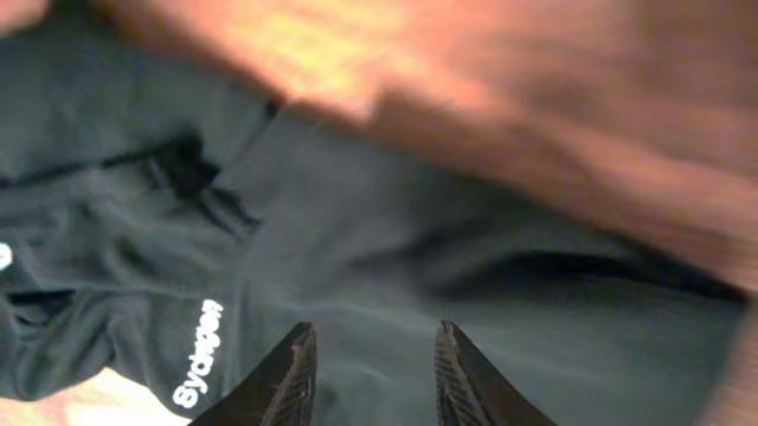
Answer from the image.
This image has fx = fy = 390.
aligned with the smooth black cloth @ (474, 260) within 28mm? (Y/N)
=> N
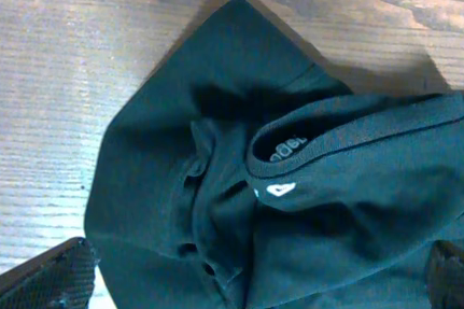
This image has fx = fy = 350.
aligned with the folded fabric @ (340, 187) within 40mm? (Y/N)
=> N
